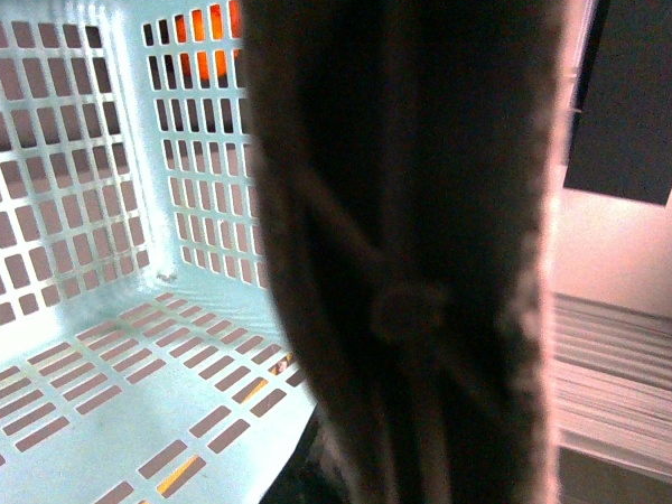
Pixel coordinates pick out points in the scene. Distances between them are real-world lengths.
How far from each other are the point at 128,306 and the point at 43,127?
0.426 ft

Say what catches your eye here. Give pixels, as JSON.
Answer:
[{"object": "handle", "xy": [421, 264]}]

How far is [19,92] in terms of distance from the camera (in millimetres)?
249

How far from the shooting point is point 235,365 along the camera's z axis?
0.873ft

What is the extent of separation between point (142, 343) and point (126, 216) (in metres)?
0.09

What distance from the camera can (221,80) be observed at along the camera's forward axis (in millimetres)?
270

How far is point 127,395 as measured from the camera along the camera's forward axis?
24.5cm

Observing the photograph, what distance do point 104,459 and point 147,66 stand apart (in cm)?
23.3

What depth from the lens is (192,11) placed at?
25.1 centimetres

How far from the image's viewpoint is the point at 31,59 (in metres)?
0.25

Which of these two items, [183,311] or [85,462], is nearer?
[85,462]

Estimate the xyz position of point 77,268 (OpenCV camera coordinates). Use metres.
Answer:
(-0.172, 0.011, 0.295)

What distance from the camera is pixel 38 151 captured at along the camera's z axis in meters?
0.26

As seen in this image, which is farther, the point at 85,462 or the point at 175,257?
the point at 175,257

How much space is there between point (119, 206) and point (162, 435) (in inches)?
6.53

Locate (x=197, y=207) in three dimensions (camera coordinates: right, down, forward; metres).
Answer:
(-0.097, -0.031, 0.312)

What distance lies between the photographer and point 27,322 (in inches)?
10.75
